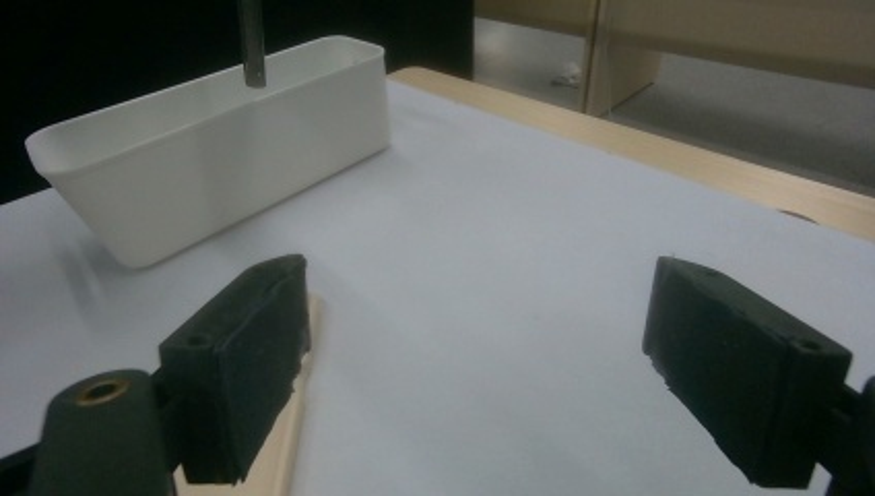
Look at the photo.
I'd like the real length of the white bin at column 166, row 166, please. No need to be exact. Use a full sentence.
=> In the real world, the longest dimension of the white bin at column 166, row 166 is about 256 millimetres.
